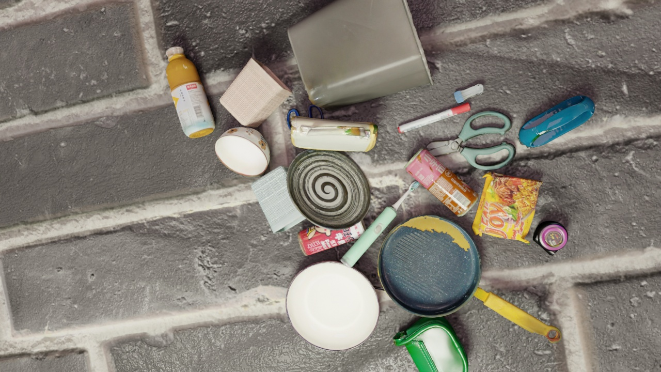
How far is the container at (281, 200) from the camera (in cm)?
96.0
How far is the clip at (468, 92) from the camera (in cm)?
93.1
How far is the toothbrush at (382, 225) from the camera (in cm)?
93.2
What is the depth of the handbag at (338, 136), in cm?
88.9
